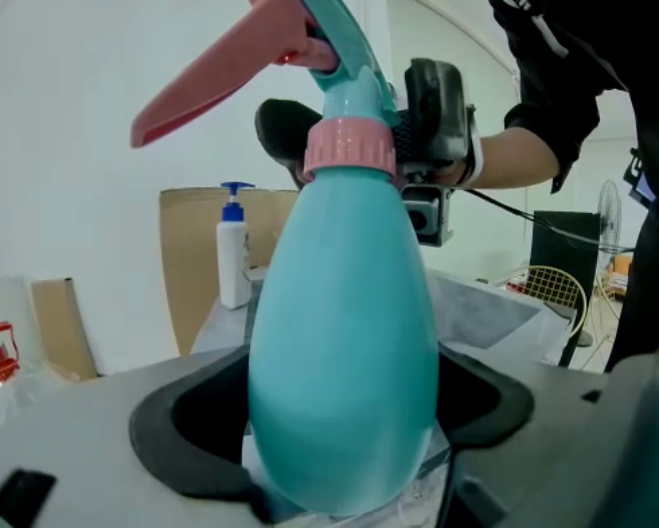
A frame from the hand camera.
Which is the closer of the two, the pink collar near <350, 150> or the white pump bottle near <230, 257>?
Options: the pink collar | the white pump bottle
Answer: the pink collar
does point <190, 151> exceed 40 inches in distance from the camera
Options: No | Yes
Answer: No
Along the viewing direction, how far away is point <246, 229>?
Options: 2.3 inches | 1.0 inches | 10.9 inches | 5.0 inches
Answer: 10.9 inches
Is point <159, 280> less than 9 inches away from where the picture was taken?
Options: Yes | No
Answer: No
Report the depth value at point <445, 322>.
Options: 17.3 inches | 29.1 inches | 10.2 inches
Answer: 17.3 inches
